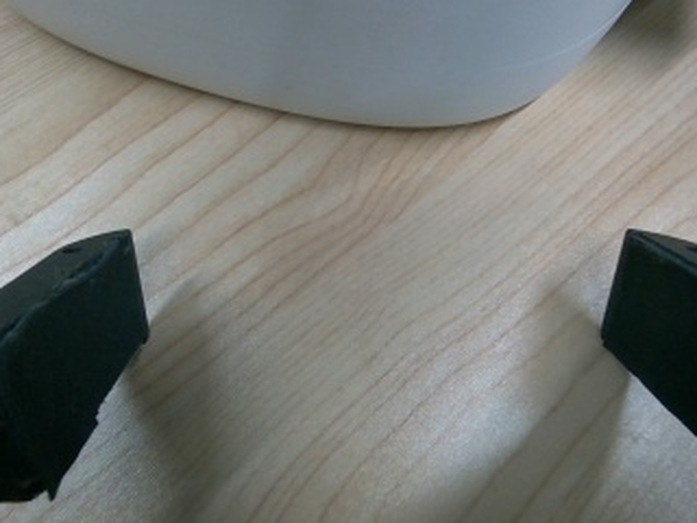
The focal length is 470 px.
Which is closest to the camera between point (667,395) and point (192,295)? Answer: point (667,395)
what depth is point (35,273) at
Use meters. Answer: 0.069
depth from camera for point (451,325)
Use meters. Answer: 0.098
